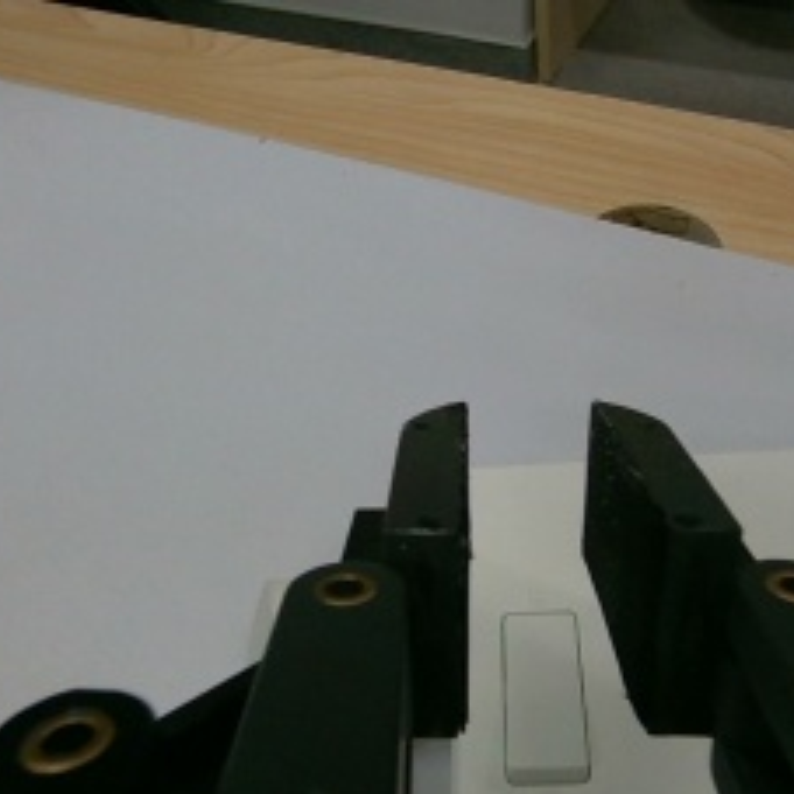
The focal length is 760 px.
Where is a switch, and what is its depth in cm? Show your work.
Position in the image: (540, 634)
Edges: (543, 612), (547, 784)
Apparent size = sqrt((547 - 543)^2 + (784 - 612)^2) = 172 px
Real size ≈ 2.9 cm
Depth = focal length * real size / apparent size = 760 * 2.9 / 172 = 12.8 cm
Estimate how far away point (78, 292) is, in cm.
24.9
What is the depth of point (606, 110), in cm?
31.8
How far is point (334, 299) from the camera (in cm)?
23.4
